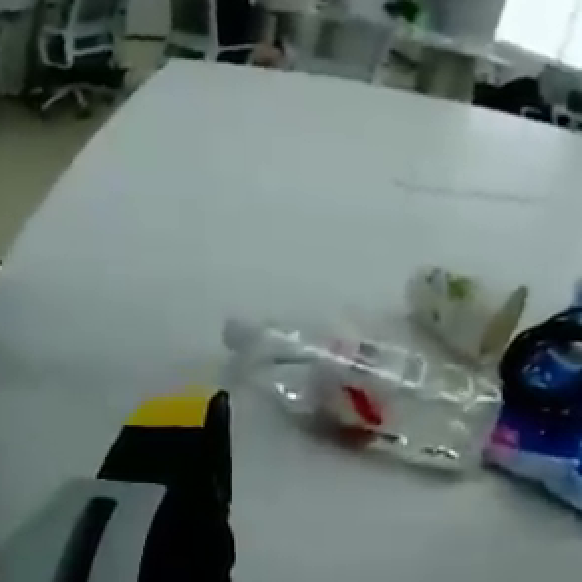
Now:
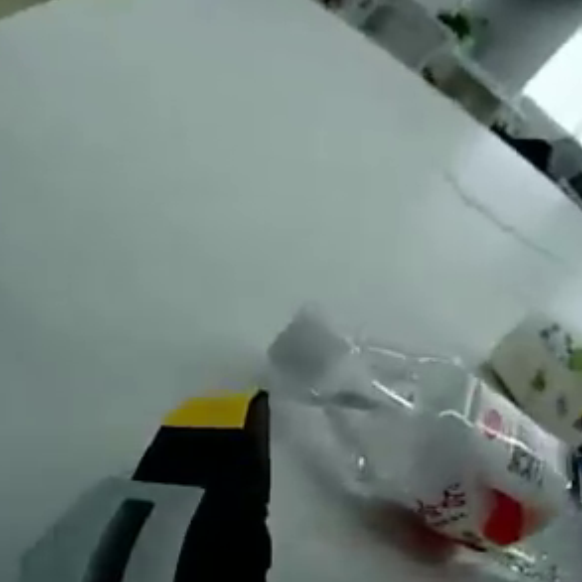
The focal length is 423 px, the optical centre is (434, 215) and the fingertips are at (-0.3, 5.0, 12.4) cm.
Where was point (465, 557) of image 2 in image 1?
[376, 442]
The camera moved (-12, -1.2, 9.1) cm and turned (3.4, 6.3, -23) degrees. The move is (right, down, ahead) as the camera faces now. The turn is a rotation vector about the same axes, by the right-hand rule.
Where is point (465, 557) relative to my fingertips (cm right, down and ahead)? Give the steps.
Match in image 1: (376, 442)
Lens distortion: too large to triangulate
Estimated depth ≈ 13.3 cm
Right of the camera ≈ 1.3 cm
Down from the camera ≈ 14.2 cm
From the fingertips = (right, down, depth) - fingertips = (1.3, 14.2, 13.3) - (-0.3, 5.0, 12.4) = (1.6, 9.2, 0.9) cm
Between the fingers? no
